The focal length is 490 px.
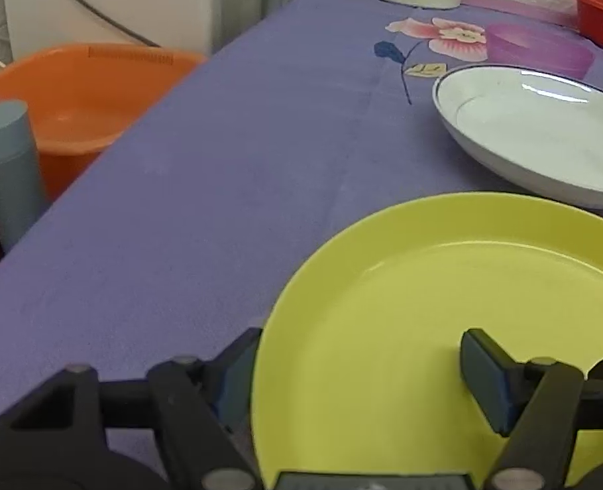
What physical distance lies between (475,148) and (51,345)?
0.221 meters

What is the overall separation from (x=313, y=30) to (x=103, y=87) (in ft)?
1.178

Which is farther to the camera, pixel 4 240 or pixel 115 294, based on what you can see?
pixel 4 240

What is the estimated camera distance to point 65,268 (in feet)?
0.675

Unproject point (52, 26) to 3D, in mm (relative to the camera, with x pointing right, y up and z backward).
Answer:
(-407, 330, -654)

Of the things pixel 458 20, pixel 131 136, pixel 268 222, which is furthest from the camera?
pixel 458 20

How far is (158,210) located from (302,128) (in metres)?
0.111

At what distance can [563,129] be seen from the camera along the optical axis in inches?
12.02

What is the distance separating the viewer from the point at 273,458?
12.0cm

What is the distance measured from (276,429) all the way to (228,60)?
0.340m

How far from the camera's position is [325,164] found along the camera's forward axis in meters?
0.273

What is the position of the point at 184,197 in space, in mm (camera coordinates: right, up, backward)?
(-60, 23, -247)

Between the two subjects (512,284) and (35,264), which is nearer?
(512,284)

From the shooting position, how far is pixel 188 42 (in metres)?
0.630

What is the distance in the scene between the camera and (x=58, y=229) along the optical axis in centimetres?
22.5

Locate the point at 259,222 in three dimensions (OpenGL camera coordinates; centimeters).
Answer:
(-2.0, 1.0, -23.3)

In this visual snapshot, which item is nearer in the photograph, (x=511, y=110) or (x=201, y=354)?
(x=201, y=354)

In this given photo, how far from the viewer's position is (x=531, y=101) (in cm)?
32.7

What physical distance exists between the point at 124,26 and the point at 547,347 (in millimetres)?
682

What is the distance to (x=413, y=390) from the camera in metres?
0.147

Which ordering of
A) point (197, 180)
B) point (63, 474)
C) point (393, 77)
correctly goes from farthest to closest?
point (393, 77) > point (197, 180) > point (63, 474)

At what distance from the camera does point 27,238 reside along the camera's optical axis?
22.0 centimetres

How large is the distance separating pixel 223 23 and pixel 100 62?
0.627 feet
